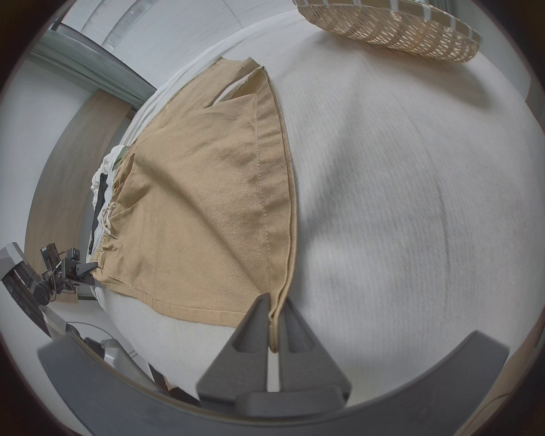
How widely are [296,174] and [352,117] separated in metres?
0.056

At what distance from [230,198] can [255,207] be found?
18 mm

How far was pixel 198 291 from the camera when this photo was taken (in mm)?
98

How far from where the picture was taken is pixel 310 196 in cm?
8.1

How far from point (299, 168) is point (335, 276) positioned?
6.5 centimetres

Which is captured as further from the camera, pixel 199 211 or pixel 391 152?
pixel 199 211

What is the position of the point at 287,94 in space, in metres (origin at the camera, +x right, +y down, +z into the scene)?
(0.015, -0.111, 0.107)

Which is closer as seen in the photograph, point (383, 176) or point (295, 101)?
point (383, 176)

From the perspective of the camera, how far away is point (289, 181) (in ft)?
0.279

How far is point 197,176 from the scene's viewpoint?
10.5 centimetres

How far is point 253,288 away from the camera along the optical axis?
0.085 m

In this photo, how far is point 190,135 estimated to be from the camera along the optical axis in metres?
0.122

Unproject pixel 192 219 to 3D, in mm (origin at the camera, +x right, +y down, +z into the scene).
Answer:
(-65, 0, 113)

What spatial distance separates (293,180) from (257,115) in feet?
0.231

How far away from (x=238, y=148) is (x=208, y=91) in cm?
20.7

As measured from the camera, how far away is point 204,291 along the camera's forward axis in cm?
9.6

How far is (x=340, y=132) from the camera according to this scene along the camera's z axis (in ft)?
0.262

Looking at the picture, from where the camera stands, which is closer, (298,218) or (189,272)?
(298,218)

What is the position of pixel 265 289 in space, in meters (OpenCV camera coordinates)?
(-0.003, 0.043, 0.084)

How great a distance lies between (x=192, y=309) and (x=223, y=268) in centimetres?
5.1

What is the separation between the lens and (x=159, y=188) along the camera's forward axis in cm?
13.9
